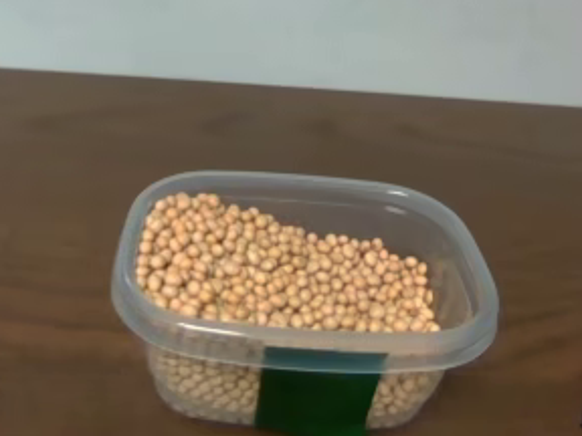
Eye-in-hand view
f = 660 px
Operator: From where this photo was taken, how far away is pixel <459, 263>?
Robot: 303 mm or so.
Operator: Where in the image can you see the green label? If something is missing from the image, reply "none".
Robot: <312, 396>
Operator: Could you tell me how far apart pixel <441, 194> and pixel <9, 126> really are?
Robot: My estimate is 333 mm.
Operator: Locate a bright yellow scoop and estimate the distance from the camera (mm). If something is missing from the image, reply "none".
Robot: none
